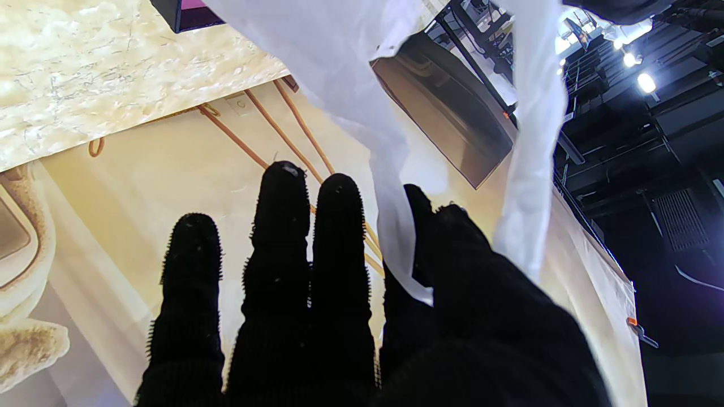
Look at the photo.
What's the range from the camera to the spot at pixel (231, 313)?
366 mm
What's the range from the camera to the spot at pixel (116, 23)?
263 mm
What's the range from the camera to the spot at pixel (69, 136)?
339 mm
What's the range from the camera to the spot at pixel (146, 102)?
382 mm
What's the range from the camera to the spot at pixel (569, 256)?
786 mm
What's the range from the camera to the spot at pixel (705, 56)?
2428 mm
